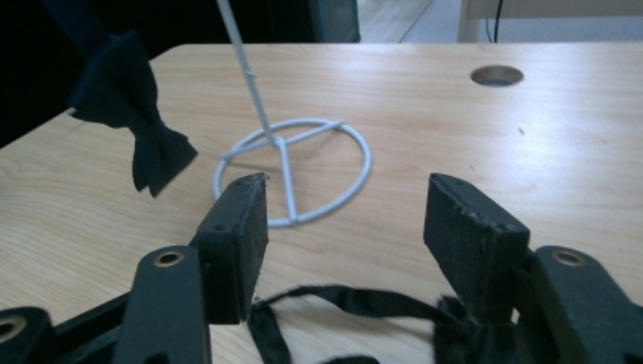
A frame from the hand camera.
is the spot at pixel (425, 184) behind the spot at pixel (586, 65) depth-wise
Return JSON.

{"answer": false}

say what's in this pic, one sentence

A black two-jawed gripper is over a light wood-grain desk with a white wire stand, a dark bow at the upper left and a black fabric band near the jaws.

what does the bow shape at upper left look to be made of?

It looks like dark fabric.

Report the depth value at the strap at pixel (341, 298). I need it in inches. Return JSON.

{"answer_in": 6.8}

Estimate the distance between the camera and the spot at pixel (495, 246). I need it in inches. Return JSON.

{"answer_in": 2.6}

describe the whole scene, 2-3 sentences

The view looks across a pale wood-grain desktop, with two black gripper jaws at the bottom left and right. A white stand with a round wire base sits behind them, a dark bow hangs at the upper left, and a black band lies at the bottom between the jaws. There is a round hole near the far right side of the desk.

